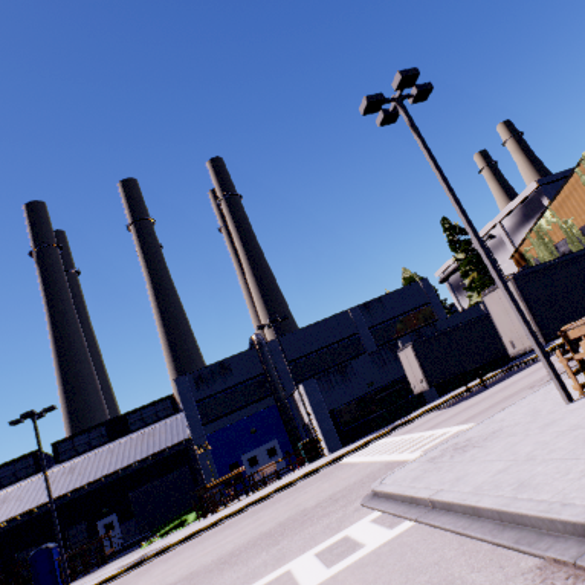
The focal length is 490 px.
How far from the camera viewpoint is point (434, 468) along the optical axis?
12.7 metres

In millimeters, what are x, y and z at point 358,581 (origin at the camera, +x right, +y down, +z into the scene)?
(1165, 4604, 8691)

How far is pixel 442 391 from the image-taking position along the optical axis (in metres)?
36.8

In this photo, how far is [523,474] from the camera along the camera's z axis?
27.7ft

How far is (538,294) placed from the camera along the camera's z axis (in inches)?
714

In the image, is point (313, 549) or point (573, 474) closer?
point (573, 474)

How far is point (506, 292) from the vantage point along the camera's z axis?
41.1ft

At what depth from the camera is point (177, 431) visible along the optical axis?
45.4 meters

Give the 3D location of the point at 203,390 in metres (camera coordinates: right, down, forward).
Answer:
(-6.82, 7.59, 43.06)

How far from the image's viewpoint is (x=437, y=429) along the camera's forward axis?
21.8 metres

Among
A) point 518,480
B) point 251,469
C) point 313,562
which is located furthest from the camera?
point 251,469

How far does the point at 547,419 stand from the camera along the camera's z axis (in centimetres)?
1146

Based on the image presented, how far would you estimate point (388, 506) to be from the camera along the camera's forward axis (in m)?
12.3

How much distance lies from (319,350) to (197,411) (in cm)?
1109

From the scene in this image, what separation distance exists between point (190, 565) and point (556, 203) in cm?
3114

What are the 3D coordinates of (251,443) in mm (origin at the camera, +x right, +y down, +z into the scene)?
(-2864, 11686, 42231)

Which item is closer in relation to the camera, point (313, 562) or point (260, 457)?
point (313, 562)

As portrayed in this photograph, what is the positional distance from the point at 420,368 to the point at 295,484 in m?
9.49

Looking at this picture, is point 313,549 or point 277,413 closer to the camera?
point 313,549

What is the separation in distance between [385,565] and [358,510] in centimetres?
549

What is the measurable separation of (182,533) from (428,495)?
79.8 ft

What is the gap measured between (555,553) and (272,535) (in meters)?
12.8

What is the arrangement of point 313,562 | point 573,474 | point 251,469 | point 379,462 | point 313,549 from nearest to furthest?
point 573,474 < point 313,562 < point 313,549 < point 379,462 < point 251,469
